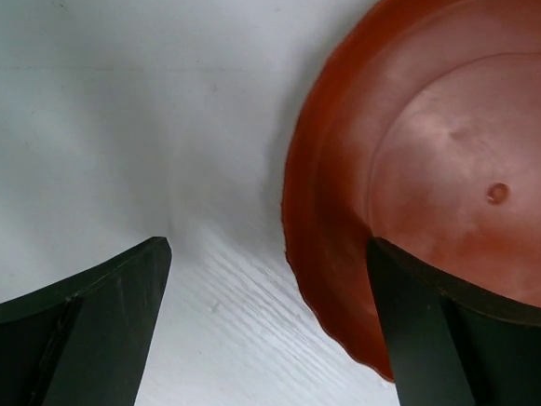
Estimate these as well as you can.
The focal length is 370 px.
**Question:** What depth does the camera see the spot at (539,124) at?
**Answer:** Looks like 0.135 metres.

**Question:** Determine whether the spot at (426,388) or the spot at (234,202) is closer to the camera.
**Answer:** The spot at (426,388) is closest.

**Question:** Work out how far the spot at (270,127) is from the camera's viewpoint.
**Answer:** 0.143 metres from the camera.

**Question:** How much distance separates the camera from the spot at (224,274)?
**Answer:** Its depth is about 0.162 metres.

**Question:** how far is it the spot at (299,193) to the spot at (224,274)
**Answer:** approx 0.051 metres

**Question:** Range to the spot at (299,193)?
**Answer:** The camera is 0.143 metres from the spot at (299,193).

**Question:** What's the camera's distance to the spot at (89,74)?
**Answer:** 0.141 metres.

